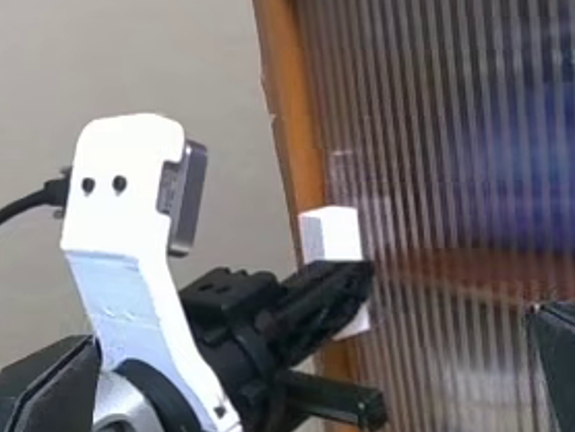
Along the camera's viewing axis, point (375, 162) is 33.7 centimeters out.
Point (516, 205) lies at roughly 28.8 centimeters from the camera.
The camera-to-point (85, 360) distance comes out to 10.3 centimeters.
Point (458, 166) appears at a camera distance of 30.4 centimeters.
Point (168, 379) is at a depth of 25.7 centimeters.
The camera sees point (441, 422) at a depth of 33.8 centimeters.
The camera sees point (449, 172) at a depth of 30.7 centimeters.
